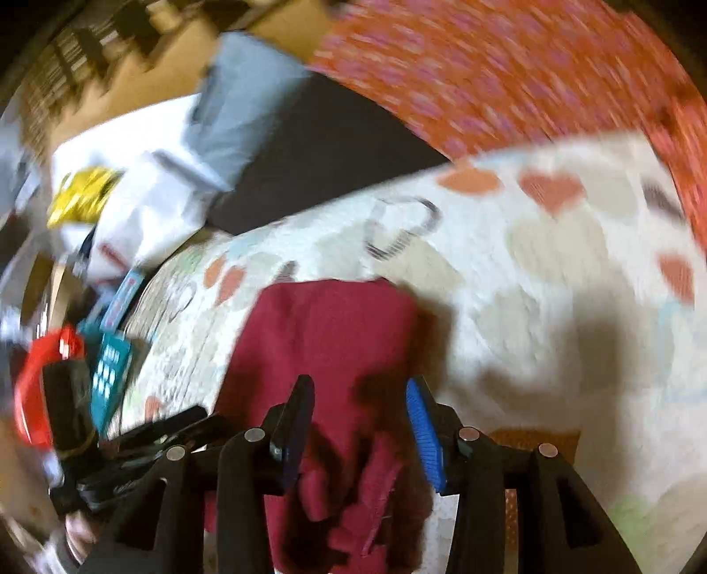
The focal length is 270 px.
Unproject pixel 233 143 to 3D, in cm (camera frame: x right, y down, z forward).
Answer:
(-27.7, -38.3, 48.7)

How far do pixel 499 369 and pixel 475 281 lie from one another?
9.2cm

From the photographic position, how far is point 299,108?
0.382m

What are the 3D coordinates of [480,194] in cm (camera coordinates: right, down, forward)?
(15.6, -14.6, 29.1)

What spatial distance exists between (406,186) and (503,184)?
0.157 m

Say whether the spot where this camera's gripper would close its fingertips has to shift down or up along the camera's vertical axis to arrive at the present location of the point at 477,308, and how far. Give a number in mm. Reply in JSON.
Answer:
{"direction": "up", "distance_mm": 39}

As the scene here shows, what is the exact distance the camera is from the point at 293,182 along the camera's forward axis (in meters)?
0.516

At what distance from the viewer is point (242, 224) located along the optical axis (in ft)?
2.147

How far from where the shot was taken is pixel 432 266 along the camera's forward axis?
269 millimetres

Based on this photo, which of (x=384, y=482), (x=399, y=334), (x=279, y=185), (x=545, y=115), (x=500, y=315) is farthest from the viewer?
(x=279, y=185)

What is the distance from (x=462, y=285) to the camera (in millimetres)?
239

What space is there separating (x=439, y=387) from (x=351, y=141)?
43.0cm

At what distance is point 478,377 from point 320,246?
30.6 cm

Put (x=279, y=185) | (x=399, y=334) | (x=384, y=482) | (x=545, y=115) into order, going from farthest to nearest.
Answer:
1. (x=279, y=185)
2. (x=545, y=115)
3. (x=399, y=334)
4. (x=384, y=482)

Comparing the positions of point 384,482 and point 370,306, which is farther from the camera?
point 370,306

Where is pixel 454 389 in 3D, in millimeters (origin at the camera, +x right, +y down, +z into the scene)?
(72, 57, 184)

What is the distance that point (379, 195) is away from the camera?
0.410m

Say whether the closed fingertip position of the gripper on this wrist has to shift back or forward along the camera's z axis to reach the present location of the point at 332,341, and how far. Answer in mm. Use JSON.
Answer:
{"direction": "forward", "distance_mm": 62}

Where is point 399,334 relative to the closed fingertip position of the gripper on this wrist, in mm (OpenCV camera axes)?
(27, -22, 45)

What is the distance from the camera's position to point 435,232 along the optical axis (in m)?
0.294

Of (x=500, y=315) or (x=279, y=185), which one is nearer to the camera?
(x=500, y=315)

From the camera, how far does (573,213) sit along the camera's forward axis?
20.8cm

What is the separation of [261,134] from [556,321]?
0.604m

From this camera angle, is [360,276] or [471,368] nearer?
[471,368]

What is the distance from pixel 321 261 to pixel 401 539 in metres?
0.344

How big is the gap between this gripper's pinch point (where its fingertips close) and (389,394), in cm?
3.6

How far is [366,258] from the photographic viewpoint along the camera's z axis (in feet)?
1.083
